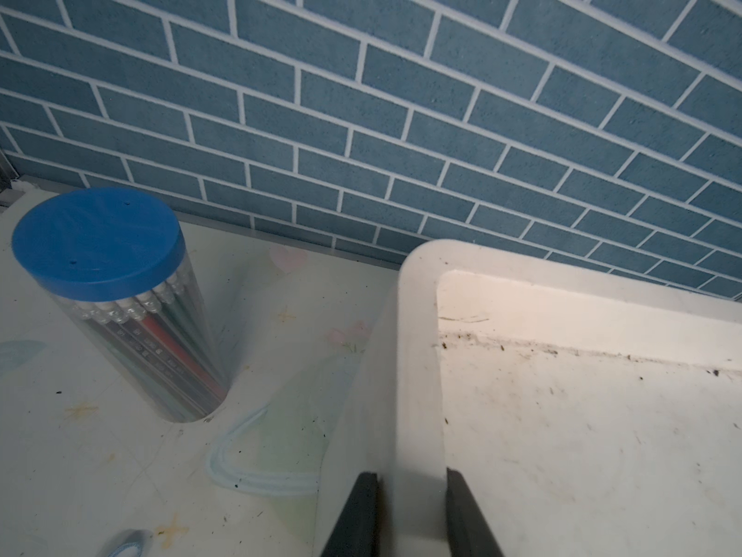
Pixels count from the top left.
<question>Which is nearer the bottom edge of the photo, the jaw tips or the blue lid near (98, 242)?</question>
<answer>the jaw tips</answer>
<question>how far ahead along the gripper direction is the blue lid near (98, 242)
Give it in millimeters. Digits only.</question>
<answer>96</answer>
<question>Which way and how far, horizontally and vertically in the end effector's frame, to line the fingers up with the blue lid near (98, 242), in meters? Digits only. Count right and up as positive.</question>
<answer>(-0.162, 0.039)</answer>
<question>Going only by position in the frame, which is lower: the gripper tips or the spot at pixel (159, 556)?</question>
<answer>the spot at pixel (159, 556)</answer>
